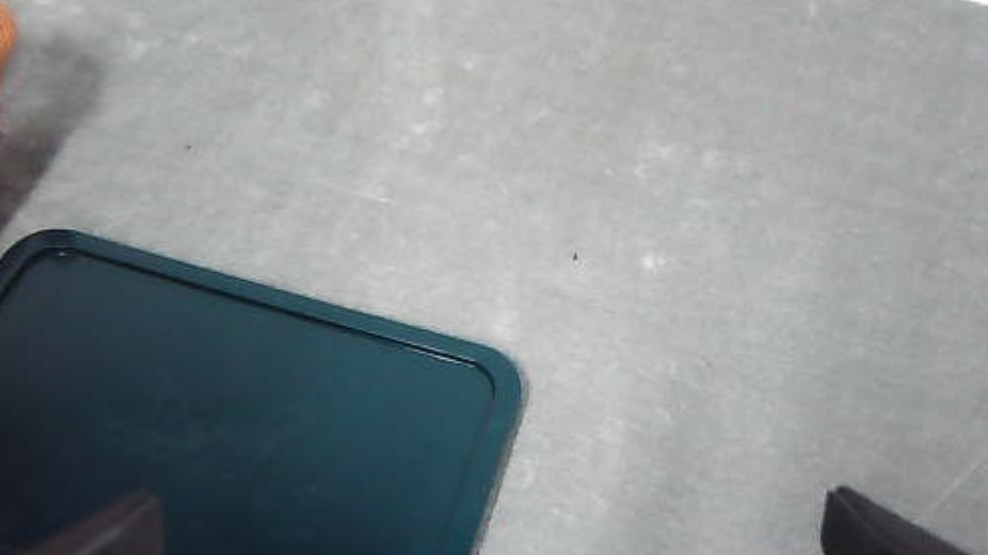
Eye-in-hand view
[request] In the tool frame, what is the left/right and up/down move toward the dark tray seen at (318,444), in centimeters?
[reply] The gripper should go 7.9cm left and 13.5cm down.
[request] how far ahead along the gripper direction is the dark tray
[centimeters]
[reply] I'd say 25.3cm.
